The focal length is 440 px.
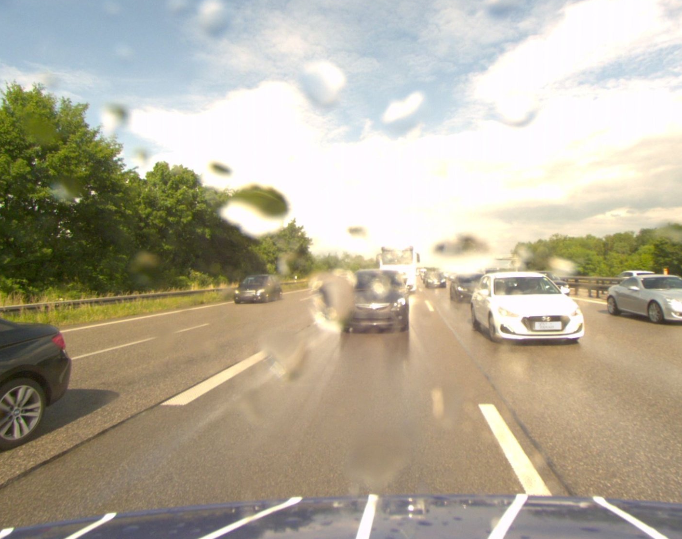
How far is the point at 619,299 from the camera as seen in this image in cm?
1261

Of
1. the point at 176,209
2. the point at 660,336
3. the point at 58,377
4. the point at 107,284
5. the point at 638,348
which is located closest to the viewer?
the point at 58,377

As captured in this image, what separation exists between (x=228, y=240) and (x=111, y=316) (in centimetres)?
1848

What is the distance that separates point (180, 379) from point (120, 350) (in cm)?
391

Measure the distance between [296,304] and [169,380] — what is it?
16007mm

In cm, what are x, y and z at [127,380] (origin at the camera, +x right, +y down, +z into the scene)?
(-341, 180, 735)

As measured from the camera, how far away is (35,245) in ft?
64.9

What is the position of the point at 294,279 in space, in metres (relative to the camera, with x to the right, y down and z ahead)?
(-4.89, 1.20, 48.61)

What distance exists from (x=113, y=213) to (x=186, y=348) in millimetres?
15993

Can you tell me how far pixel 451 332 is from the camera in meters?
11.5

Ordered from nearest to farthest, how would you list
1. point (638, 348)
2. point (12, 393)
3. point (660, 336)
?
point (12, 393), point (638, 348), point (660, 336)

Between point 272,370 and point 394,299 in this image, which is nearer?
point 272,370

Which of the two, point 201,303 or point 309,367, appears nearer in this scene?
point 309,367

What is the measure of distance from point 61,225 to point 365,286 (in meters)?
15.8

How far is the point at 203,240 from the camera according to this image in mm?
34918

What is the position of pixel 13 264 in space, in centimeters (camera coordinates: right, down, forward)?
(-1321, -18, 1891)

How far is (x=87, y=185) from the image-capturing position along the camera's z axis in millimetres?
21091

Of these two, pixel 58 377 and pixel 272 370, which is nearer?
pixel 58 377

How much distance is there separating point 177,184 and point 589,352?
27.9 metres

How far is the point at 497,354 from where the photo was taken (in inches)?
334

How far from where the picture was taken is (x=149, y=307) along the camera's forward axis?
20848mm

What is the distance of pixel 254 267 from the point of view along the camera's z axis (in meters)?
46.0

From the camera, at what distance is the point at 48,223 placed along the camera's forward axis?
20940 millimetres
